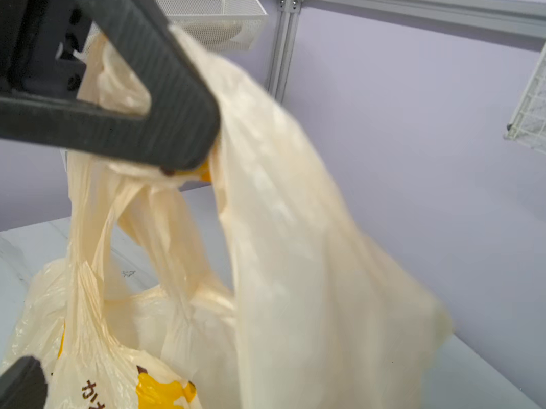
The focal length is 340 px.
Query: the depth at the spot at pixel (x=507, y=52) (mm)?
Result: 483
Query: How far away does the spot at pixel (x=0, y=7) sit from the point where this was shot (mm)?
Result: 66
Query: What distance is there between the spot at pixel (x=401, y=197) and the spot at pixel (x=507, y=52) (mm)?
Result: 229
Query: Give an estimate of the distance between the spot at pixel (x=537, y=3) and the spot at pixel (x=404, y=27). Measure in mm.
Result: 162
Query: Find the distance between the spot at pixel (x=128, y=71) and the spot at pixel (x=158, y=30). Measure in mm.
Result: 12
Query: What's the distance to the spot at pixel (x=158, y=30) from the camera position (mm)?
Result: 64
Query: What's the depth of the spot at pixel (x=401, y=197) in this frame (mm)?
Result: 631
